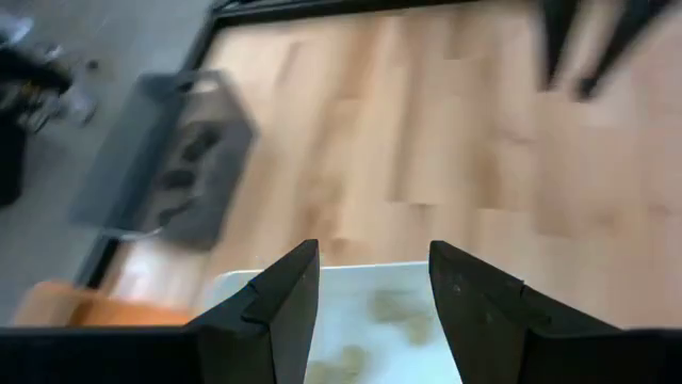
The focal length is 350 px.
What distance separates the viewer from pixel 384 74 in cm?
41.5

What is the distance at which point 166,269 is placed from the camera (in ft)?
1.25

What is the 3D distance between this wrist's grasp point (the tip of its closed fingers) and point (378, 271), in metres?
0.14

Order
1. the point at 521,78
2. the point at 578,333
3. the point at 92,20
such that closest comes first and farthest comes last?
the point at 578,333
the point at 521,78
the point at 92,20

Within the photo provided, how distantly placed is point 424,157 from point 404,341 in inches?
6.97

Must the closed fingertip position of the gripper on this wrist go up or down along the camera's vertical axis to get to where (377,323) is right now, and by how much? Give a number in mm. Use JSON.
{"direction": "down", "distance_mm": 90}

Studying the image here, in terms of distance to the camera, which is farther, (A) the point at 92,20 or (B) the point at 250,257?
(A) the point at 92,20

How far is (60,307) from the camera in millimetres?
359

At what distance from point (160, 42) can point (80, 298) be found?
2.28m

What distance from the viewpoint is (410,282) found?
261 mm

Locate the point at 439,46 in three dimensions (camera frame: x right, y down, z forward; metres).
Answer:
(0.114, -0.177, 0.410)

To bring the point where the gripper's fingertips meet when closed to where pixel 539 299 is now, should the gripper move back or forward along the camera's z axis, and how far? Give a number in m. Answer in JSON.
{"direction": "back", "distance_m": 0.041}

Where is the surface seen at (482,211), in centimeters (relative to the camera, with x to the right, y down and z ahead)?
(12.6, 1.5, 31.3)

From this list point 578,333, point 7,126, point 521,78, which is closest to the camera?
point 578,333

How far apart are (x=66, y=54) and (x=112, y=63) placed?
1.783ft

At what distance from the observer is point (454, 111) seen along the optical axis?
1.201 ft

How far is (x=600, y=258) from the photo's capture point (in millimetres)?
271

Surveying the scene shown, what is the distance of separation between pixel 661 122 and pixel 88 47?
10.191 feet

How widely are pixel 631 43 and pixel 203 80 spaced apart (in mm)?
386

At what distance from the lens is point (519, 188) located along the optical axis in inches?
12.31

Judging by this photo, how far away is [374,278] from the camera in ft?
0.85

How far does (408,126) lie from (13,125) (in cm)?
273.8

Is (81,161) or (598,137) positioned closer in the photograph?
(598,137)

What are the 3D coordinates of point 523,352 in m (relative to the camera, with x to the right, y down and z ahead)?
(0.032, 0.028, 0.060)

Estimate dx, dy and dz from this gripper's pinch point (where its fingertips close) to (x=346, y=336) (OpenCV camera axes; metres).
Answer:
(-0.008, 0.101, 0.184)

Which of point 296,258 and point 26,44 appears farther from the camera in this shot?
point 26,44

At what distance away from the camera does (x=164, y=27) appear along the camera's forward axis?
2.23 meters
